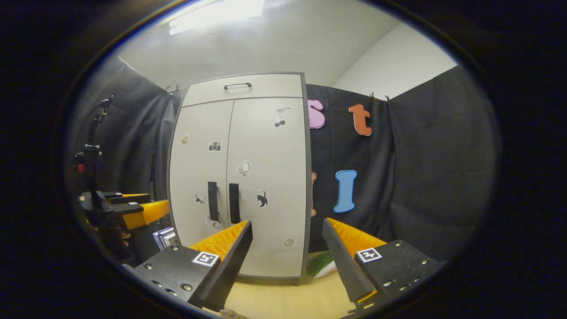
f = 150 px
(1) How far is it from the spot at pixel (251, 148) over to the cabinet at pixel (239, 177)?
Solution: About 11.3 cm.
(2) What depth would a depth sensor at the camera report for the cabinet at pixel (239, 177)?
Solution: About 43.9 cm.
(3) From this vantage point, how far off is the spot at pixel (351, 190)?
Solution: About 85.1 cm.
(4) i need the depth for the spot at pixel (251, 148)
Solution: About 45.3 cm.
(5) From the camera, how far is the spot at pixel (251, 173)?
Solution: About 44.3 cm.
